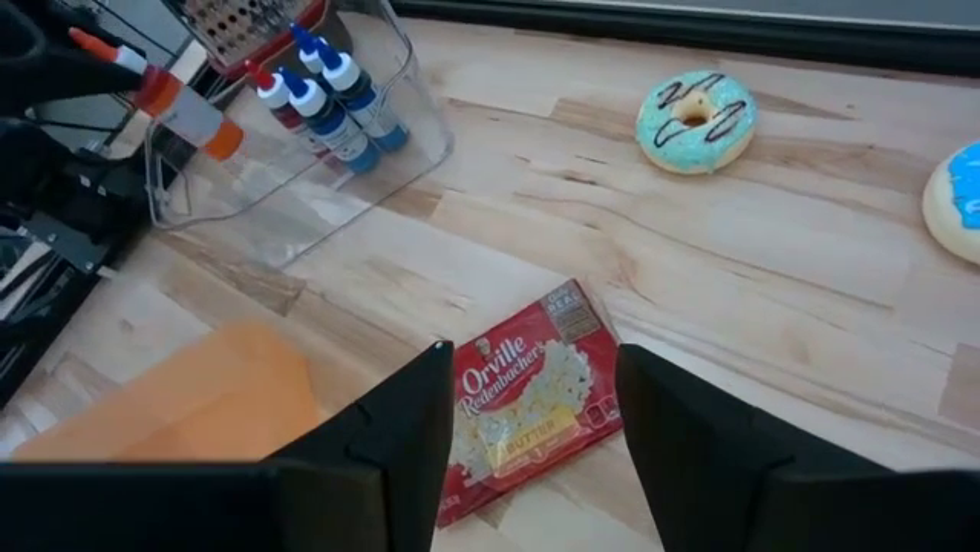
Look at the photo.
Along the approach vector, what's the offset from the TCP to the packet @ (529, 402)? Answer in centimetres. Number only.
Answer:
18.8
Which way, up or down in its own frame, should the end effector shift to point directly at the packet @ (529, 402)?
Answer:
down
